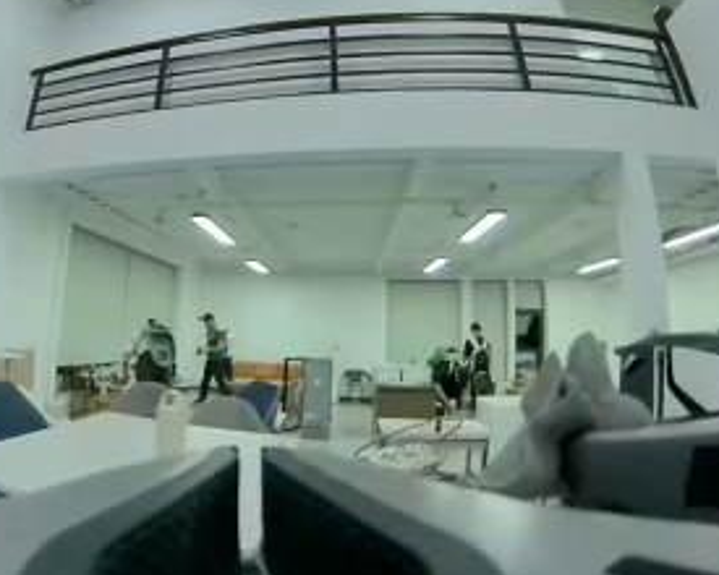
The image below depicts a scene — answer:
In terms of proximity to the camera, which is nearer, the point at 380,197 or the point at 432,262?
the point at 380,197

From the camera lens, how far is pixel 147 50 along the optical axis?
2883 millimetres

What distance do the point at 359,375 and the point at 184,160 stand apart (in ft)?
14.620

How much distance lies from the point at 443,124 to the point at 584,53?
167.1 cm

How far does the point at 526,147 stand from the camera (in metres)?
2.687

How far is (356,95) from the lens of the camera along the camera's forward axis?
8.809 ft

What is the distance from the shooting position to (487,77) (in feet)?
9.727

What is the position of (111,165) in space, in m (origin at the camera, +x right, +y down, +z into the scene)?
(-1.968, -0.989, 2.644)

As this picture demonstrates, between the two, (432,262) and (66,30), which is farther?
(432,262)

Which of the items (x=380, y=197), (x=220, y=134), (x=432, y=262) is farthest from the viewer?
(x=432, y=262)

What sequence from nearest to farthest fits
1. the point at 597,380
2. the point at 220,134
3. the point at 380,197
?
the point at 597,380 < the point at 220,134 < the point at 380,197

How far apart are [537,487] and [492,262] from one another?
649.2cm

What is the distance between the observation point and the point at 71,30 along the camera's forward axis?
9.899 feet

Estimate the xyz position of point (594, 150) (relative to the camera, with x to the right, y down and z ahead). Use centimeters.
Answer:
(173.4, -93.8, 269.4)

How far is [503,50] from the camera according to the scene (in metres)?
2.983

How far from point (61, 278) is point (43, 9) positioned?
312.5 cm

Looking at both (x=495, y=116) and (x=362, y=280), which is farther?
(x=362, y=280)

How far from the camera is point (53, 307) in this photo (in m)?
3.458

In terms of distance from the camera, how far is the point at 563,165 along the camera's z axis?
3577 mm

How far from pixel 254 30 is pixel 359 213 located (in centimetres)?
242.0

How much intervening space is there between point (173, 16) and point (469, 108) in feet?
9.574

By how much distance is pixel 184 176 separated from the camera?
3438 mm

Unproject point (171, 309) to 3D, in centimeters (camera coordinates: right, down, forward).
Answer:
(-317.5, 42.3, 617.6)
